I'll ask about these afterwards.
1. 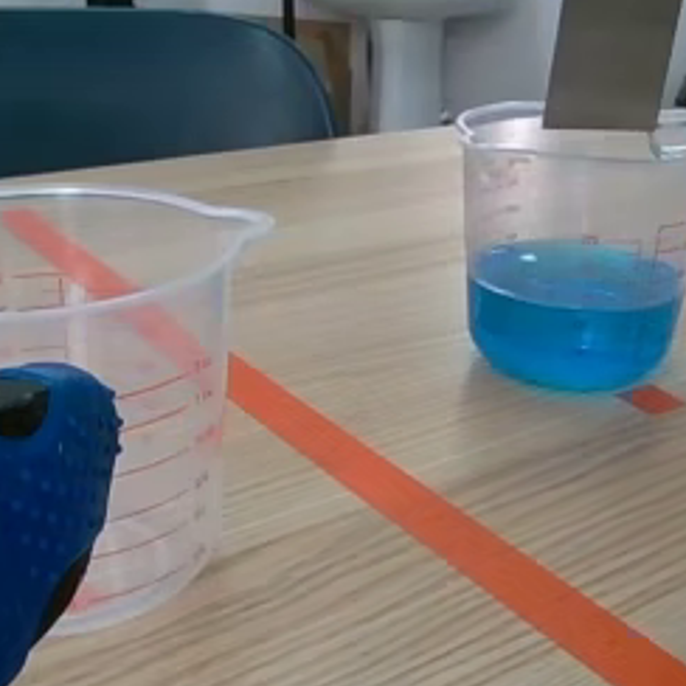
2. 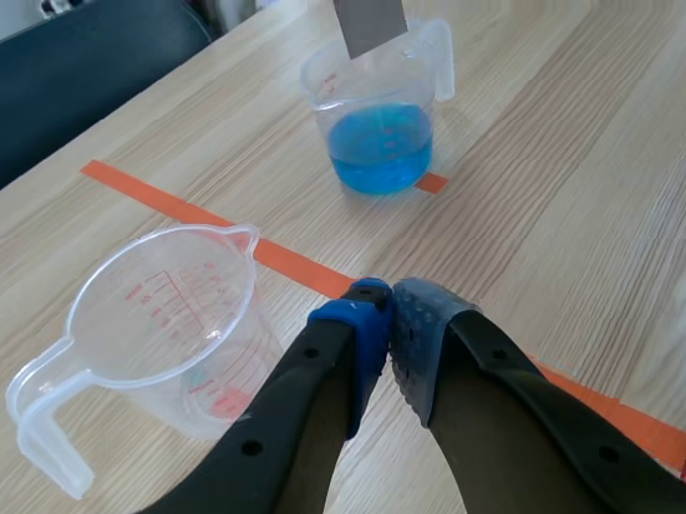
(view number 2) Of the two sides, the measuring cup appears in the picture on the left.
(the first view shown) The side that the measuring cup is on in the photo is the right.
